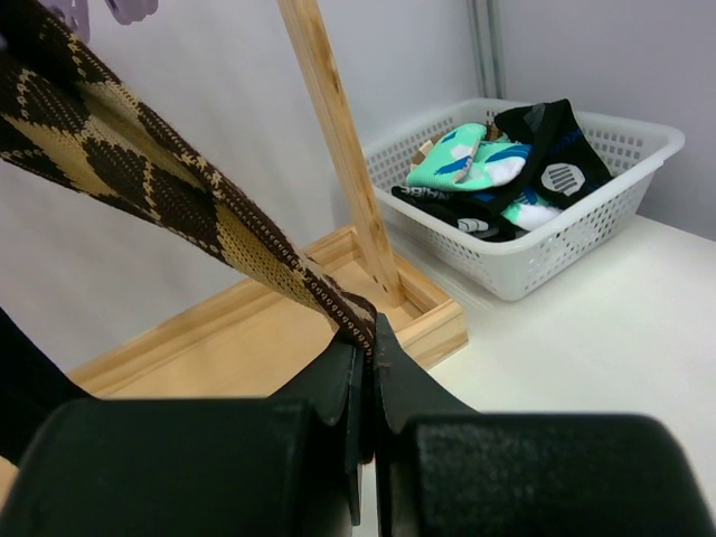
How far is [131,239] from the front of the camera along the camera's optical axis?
561 millimetres

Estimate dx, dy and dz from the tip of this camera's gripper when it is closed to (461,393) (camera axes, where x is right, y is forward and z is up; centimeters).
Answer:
(8.7, 24.4, -9.3)

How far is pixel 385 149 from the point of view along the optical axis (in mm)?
650

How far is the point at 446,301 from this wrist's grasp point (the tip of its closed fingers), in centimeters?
27.8

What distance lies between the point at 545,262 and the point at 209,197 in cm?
38.3

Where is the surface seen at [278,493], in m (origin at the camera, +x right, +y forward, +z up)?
(-0.006, 0.032, -0.017)

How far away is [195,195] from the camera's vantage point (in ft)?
0.39

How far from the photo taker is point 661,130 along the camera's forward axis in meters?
0.45

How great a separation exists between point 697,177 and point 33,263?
0.78 m

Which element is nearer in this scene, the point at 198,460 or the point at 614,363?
the point at 198,460

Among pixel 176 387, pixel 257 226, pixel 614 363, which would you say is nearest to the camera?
pixel 257 226

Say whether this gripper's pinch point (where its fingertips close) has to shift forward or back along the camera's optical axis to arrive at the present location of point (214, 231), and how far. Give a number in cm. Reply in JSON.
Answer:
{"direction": "back", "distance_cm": 3.0}

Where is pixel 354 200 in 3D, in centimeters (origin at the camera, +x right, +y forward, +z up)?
(-1.0, 43.9, 6.9)

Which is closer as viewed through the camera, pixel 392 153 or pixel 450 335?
pixel 450 335

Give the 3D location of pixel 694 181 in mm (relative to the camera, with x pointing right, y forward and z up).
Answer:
(369, 483, 98)

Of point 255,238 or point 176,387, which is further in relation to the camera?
point 176,387

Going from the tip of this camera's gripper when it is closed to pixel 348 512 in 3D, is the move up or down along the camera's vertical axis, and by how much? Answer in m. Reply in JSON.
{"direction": "down", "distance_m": 0.023}

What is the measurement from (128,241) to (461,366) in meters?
0.44

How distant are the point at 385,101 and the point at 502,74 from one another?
0.633 feet

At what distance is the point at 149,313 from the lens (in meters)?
0.61

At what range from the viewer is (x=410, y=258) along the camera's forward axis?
0.57 metres

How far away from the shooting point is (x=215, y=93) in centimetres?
53.6

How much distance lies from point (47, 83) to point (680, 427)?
16.24 inches

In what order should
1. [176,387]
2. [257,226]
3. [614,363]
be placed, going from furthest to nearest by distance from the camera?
[176,387] → [614,363] → [257,226]

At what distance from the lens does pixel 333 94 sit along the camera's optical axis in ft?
1.20

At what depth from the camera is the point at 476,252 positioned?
42.0cm

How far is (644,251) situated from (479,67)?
14.98 inches
